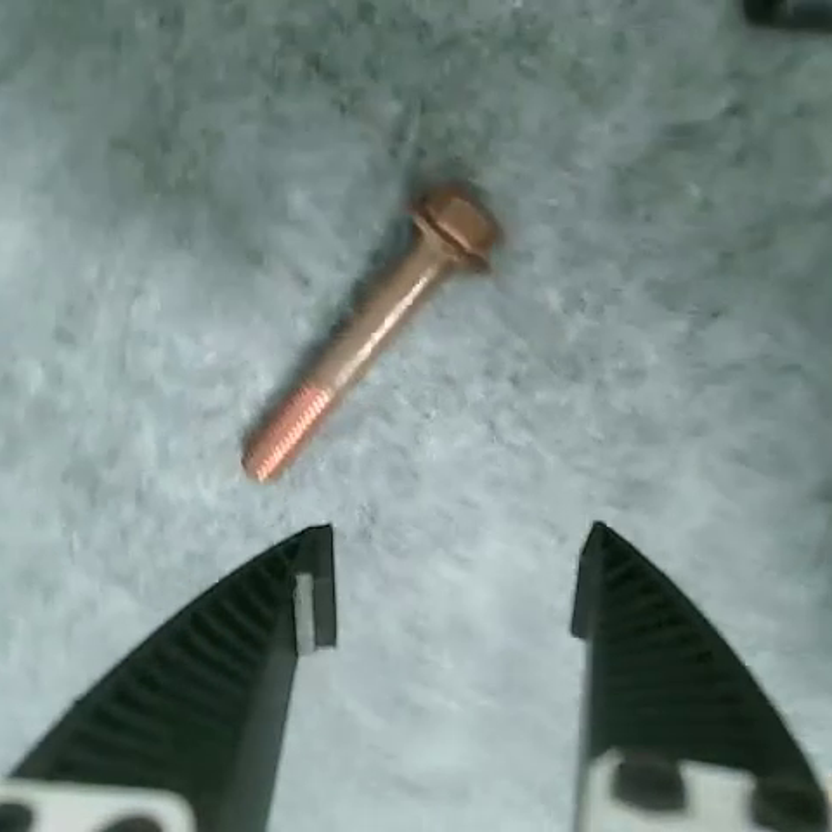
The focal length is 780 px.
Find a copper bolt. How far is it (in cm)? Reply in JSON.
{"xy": [366, 330], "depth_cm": 16.4}
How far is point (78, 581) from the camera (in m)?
0.188
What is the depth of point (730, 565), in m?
0.197
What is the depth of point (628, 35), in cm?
14.7
